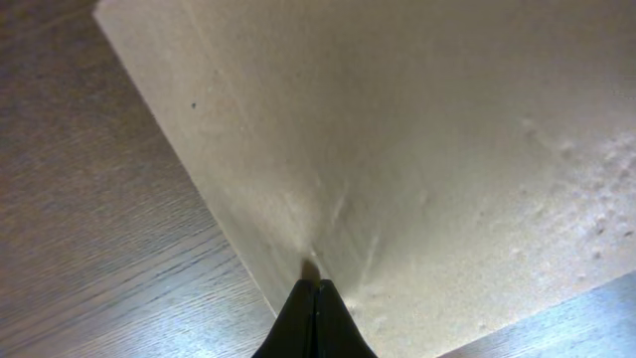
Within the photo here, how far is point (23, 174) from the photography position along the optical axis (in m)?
0.187

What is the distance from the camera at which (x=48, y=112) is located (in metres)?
0.178

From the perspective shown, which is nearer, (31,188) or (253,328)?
(31,188)

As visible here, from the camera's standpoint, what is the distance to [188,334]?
0.745 ft

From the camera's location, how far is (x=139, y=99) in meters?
0.179

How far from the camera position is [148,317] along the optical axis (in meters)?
0.221

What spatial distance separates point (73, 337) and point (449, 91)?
11.70 inches

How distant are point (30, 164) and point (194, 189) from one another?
0.094 meters

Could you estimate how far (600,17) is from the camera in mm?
183

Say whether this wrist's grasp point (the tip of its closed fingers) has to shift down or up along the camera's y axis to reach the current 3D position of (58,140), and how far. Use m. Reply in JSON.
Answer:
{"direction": "up", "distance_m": 0.056}

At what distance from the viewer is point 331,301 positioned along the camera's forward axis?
3.05 inches

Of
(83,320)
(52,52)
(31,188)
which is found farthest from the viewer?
(83,320)

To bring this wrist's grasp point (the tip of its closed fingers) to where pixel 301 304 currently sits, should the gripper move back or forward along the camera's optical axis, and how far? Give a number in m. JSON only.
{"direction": "back", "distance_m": 0.019}

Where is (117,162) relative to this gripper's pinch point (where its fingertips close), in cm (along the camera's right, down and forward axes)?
(-11.8, -4.4, 9.4)

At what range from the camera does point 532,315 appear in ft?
0.801

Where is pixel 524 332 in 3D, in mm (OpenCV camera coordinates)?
(160, 119, 249)

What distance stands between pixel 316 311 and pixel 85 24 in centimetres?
18.9

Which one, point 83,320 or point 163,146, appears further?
point 83,320

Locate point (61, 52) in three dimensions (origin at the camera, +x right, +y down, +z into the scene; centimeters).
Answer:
(-13.7, -6.8, 17.0)

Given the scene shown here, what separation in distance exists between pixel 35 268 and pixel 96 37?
151 mm

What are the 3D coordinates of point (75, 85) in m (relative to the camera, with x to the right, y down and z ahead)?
(-0.134, -0.052, 0.175)

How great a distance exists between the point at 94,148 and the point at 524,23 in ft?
0.845

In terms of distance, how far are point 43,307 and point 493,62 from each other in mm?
326

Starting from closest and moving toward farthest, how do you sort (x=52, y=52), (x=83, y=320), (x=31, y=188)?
(x=52, y=52), (x=31, y=188), (x=83, y=320)

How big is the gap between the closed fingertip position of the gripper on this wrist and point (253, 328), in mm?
159

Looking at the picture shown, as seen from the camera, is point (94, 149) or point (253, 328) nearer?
point (94, 149)

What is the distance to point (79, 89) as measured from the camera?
0.577ft
